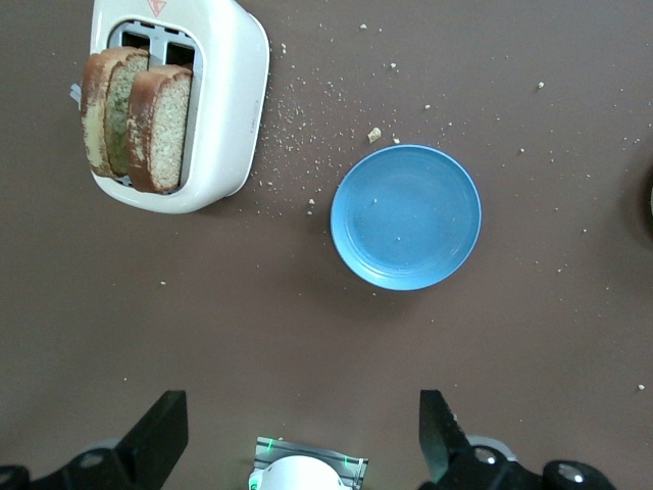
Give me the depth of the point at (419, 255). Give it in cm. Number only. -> 55.4
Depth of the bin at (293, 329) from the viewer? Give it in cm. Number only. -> Bin not visible
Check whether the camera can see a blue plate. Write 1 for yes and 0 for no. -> 1
